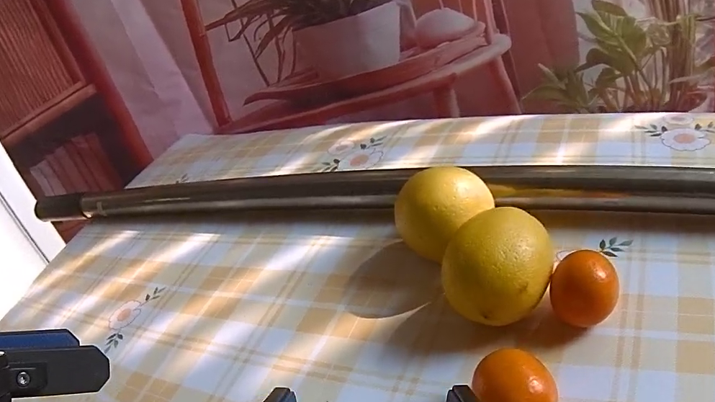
The gripper's maximum opening is 5 inches. Is the big yellow fruit at (500, 257) narrow enough to go between the fingers?
Answer: yes
The long metal pole at (632, 189) is where the big yellow fruit at (500, 257) has to end up. Which way does it move, left or right?
Answer: right
To bring the long metal pole at (632, 189) to the tangerine at (512, 384), should the robot move it toward the left or the right side of the image?
Answer: left
To head to the big yellow fruit at (500, 257), should the tangerine at (512, 384) move down or up in the image?
Answer: up
